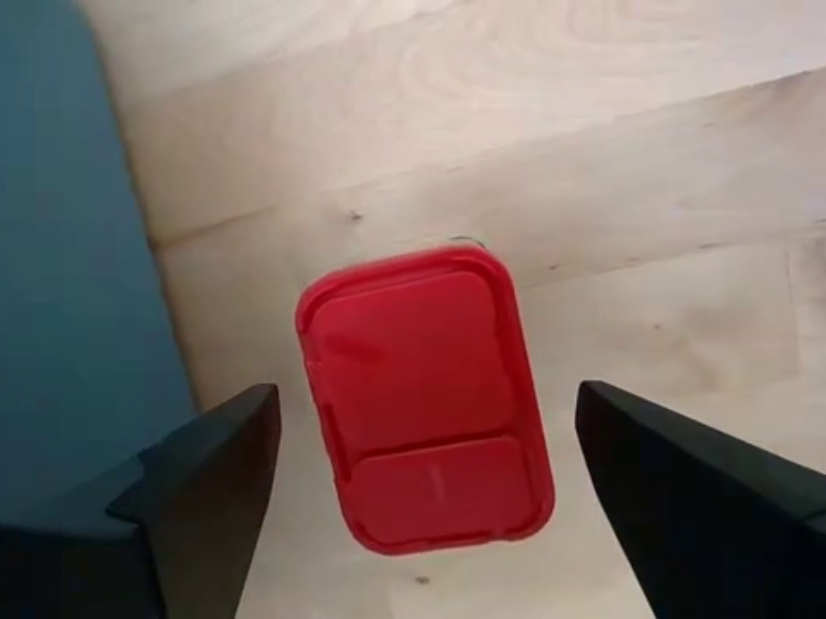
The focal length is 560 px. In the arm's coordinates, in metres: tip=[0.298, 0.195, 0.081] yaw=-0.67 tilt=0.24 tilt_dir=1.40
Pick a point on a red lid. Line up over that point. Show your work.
Red lid: at (408, 325)
Where the gripper would land: (422, 390)
Offset right in the image ≈ -0.003 m
Offset up in the image ≈ 0.014 m
Image right, in the arm's axes = (cos(yaw), sin(yaw)) = (cos(-0.67), sin(-0.67)) = (0.784, -0.621)
Image up, in the arm's axes = (-sin(yaw), cos(yaw)) = (0.621, 0.784)
Move = offset right · image right + offset up · image up = -0.003 · (0.784, -0.621) + 0.014 · (0.621, 0.784) = (0.006, 0.013) m
Target = tip + move = (0.298, 0.195) + (0.006, 0.013) = (0.304, 0.208) m
Distance to move = √(0.006² + 0.013²) = 0.014 m
Lined up to begin with (within 0.02 m)? 0.014 < 0.02, so yes
